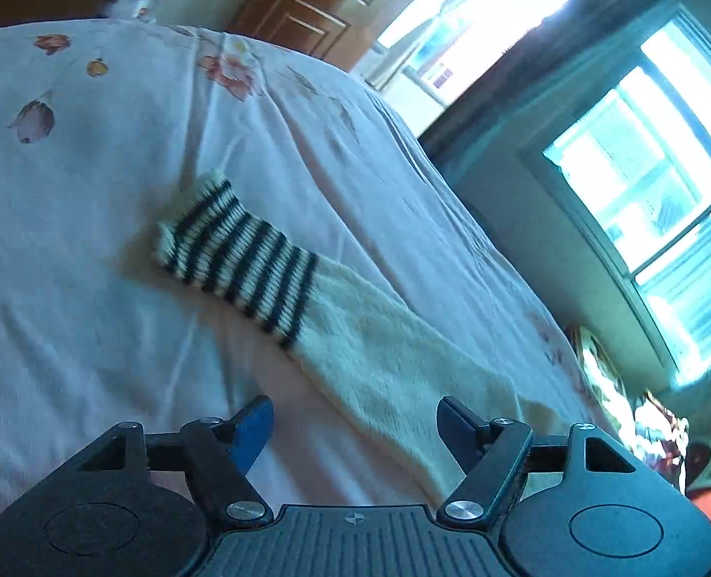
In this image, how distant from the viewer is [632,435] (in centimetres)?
113.9

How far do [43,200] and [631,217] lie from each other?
216.1cm

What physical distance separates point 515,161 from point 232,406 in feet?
6.131

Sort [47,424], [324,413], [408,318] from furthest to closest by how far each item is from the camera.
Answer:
[408,318] → [324,413] → [47,424]

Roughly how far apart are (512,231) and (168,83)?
1805 mm

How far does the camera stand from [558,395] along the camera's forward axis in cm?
32.2

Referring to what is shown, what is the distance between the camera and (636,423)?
1.295 m

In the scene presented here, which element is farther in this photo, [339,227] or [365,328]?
[339,227]

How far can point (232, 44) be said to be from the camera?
24.6 cm

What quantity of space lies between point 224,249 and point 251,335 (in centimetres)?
3.8

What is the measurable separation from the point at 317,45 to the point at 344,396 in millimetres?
2102

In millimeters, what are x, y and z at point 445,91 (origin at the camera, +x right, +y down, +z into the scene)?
(816, -1815, 3012)

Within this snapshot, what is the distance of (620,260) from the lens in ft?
5.110

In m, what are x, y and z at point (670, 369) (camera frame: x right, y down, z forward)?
(1.748, 0.405, 1.483)

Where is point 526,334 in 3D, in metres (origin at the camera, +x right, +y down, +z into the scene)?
(0.174, 0.045, 0.351)

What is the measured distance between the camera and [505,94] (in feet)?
4.743

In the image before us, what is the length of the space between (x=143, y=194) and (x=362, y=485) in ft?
0.466

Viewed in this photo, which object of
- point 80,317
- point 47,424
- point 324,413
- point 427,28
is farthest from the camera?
point 427,28

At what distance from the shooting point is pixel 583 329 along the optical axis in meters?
1.564

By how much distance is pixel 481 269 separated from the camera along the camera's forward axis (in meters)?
0.362

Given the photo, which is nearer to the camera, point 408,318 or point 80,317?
point 80,317

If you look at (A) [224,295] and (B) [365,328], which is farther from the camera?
(B) [365,328]

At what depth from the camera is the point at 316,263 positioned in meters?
0.181
